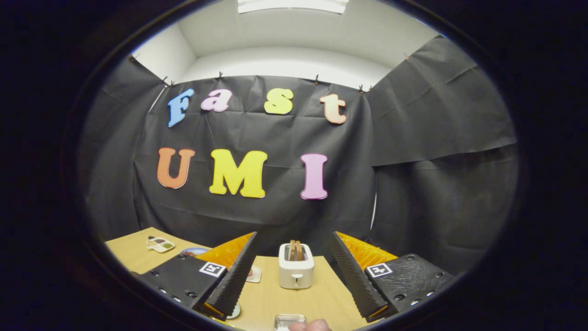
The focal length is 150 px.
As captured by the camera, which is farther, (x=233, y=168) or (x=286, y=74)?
(x=286, y=74)

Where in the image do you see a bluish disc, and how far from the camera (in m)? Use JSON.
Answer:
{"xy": [194, 251], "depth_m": 0.476}

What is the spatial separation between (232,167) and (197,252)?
0.608 m

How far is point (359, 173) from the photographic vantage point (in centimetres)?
89.8

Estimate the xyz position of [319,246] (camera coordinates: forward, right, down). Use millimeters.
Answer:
(799, 129, 563)

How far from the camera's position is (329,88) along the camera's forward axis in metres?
1.063

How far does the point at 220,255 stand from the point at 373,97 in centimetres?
135.7

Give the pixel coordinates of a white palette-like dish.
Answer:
(160, 244)

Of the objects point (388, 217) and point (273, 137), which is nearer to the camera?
point (388, 217)

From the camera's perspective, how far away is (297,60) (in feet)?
3.533

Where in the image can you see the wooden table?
[271,294]

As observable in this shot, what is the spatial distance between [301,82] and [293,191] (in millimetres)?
980

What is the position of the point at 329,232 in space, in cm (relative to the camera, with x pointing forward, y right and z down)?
(82.3, 19.3, 45.5)

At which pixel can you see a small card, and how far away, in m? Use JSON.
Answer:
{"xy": [254, 274], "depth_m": 0.443}

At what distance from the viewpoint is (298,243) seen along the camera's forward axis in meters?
0.495

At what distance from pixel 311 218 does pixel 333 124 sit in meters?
0.731

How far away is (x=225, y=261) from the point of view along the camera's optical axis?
0.248 ft

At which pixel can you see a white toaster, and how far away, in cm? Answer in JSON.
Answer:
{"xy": [296, 269], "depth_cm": 35.5}

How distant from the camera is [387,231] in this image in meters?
0.677

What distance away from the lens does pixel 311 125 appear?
0.967 metres

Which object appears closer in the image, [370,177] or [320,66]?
[370,177]

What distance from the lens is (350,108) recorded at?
1.027 m
